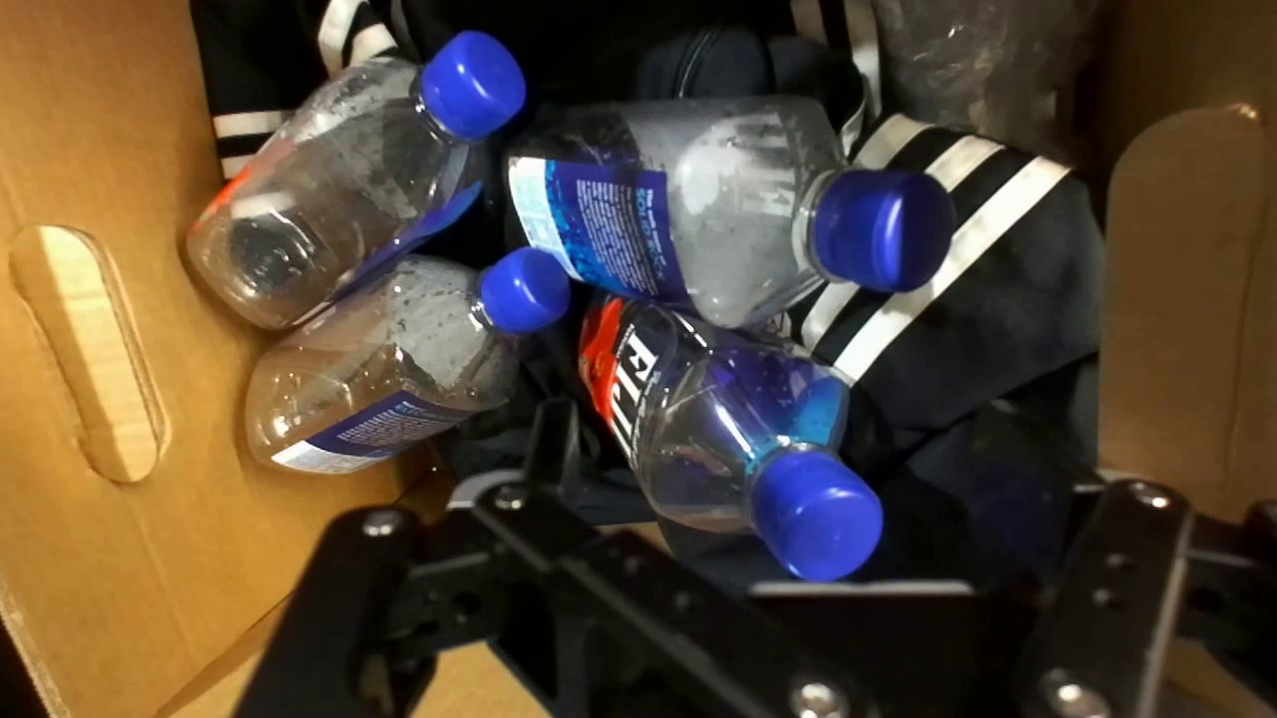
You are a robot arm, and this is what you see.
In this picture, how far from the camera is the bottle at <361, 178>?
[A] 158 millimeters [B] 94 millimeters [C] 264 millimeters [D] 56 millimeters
[C] 264 millimeters
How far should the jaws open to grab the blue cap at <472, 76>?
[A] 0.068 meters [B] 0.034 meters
[B] 0.034 meters
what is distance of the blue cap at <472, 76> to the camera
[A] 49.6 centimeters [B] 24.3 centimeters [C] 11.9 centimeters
[B] 24.3 centimeters
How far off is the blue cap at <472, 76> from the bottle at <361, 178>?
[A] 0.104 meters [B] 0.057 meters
[B] 0.057 meters
